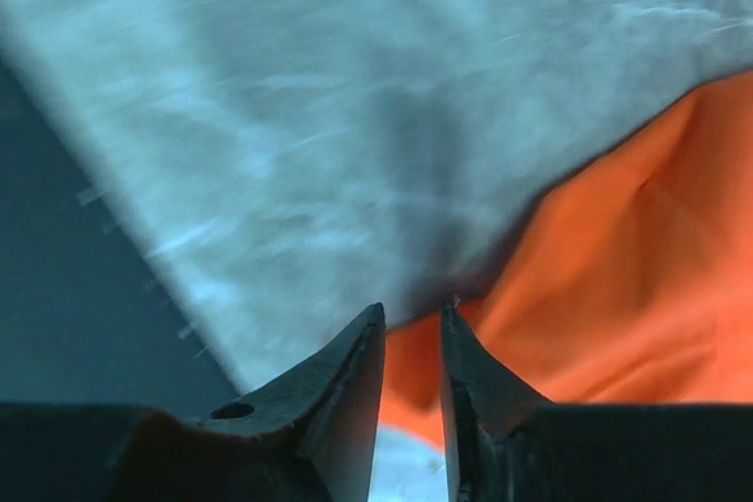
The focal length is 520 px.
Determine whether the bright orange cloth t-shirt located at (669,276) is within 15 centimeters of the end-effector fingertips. yes
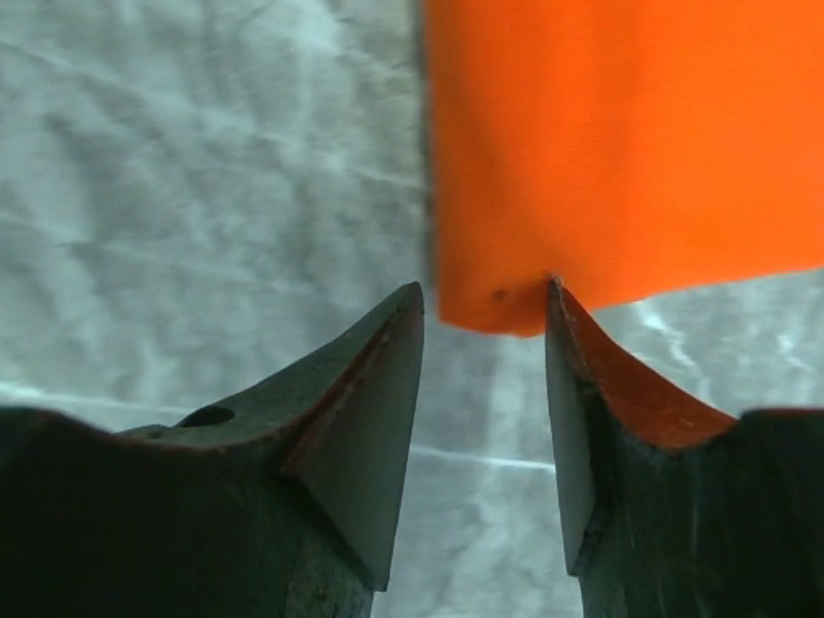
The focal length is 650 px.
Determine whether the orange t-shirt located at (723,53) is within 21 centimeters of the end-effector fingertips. yes
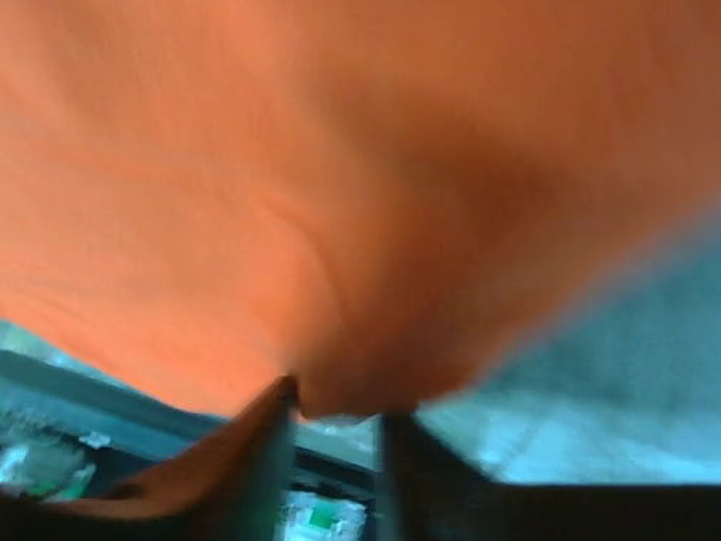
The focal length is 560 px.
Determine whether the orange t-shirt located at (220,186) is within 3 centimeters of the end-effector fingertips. no
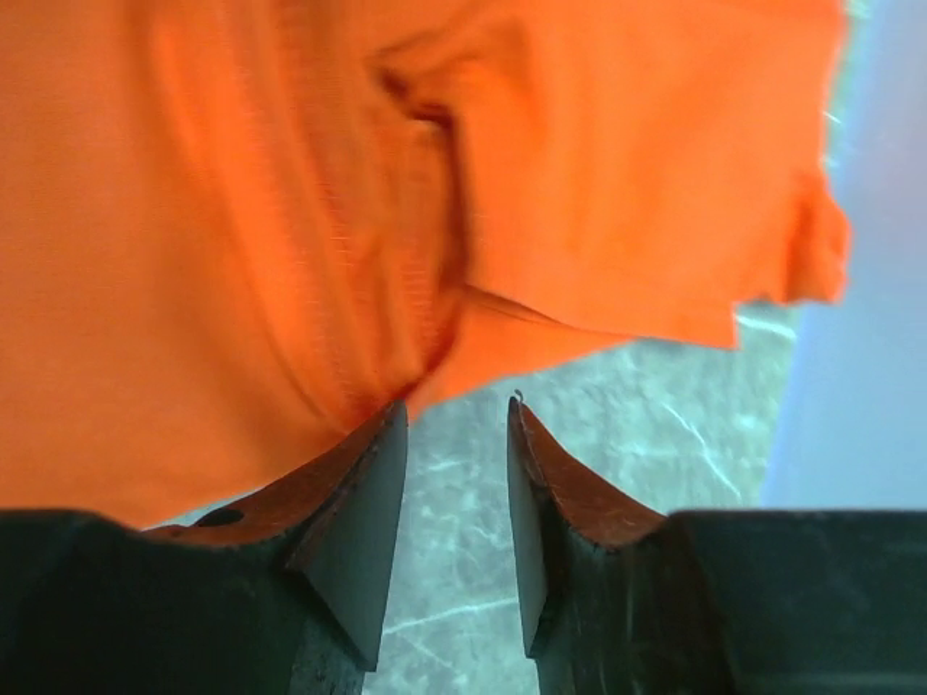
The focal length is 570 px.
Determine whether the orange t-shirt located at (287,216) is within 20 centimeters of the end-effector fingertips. yes
